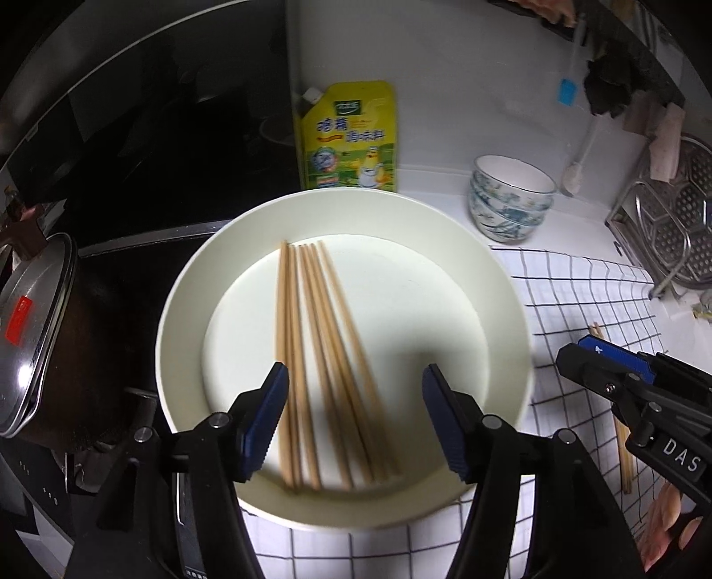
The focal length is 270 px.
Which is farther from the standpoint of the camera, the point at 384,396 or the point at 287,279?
the point at 287,279

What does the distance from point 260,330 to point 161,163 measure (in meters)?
0.258

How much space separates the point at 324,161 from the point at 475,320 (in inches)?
10.67

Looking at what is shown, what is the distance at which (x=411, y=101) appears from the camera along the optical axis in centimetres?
29.0

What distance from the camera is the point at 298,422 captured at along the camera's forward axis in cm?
19.0

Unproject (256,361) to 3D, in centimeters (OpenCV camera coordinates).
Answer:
(-8.5, 5.4, 21.8)

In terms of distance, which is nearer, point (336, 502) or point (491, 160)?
point (336, 502)

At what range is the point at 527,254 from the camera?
308mm

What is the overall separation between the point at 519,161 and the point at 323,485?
451mm

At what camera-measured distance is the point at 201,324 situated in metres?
0.222

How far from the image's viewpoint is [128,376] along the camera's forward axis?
0.632 ft

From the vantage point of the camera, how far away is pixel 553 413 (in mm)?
212

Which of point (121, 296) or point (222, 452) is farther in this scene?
point (121, 296)

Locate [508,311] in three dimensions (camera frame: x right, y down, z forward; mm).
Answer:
(129, 11, 205)

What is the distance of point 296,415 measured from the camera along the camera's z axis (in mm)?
192

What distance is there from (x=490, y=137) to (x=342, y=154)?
0.754 feet

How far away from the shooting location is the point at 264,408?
3.31 inches

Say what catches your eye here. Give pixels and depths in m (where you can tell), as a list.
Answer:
- lidded pot (40, 330)
- yellow seasoning pouch (349, 138): 0.316 m
- metal rack (677, 223)
- large cream plate (490, 285): 0.227 m
